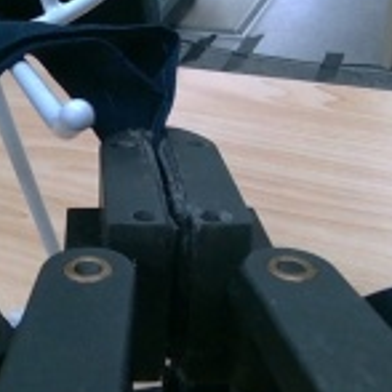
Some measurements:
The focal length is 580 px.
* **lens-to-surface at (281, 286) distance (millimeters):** 72
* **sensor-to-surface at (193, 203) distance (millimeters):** 85
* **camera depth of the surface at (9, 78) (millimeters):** 494
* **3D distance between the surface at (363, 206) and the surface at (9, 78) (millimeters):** 317
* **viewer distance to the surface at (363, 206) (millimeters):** 349
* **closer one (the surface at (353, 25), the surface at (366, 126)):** surface at (366, 126)
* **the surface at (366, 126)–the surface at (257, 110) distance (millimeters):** 74
